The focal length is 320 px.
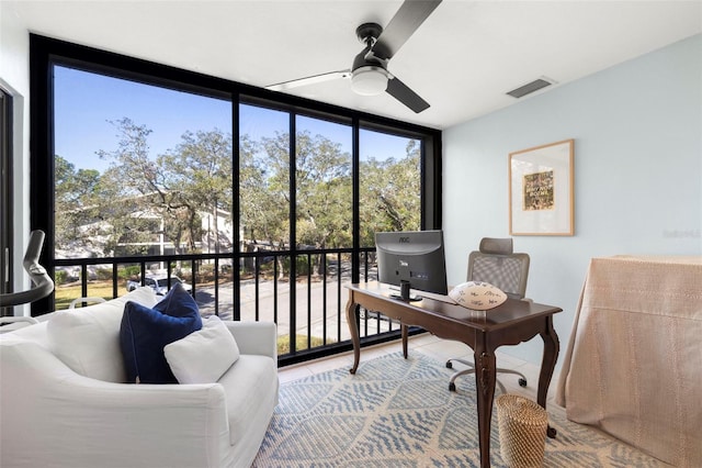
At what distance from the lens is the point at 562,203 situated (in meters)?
2.69

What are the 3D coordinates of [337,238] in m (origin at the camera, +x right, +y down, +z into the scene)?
(-0.14, 0.05, 3.26)

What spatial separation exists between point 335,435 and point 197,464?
941mm

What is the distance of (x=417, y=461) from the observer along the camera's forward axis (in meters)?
1.66

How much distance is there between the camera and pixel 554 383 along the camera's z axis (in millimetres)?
2492

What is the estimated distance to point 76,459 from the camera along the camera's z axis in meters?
1.10

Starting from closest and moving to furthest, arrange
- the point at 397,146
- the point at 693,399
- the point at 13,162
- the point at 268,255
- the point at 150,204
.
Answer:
1. the point at 693,399
2. the point at 13,162
3. the point at 150,204
4. the point at 268,255
5. the point at 397,146

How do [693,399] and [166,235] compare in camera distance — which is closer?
[693,399]

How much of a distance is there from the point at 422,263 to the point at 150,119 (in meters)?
2.22

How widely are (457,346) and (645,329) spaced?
67.9 inches

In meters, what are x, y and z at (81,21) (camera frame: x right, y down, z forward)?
(-1.57, -1.24, 1.87)

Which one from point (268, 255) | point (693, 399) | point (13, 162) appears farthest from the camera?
point (268, 255)

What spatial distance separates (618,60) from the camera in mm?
2303

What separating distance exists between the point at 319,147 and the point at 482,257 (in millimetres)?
1814

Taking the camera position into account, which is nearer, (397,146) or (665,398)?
(665,398)

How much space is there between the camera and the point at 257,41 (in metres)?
2.04

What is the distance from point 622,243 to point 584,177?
0.58 meters

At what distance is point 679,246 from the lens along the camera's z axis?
208 centimetres

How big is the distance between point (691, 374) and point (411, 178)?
2745 mm

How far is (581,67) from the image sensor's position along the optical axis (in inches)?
94.1

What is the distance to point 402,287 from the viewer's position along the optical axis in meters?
2.14

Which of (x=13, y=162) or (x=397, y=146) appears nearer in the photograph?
(x=13, y=162)

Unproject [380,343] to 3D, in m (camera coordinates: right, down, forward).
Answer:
(0.31, 1.16, 3.40)
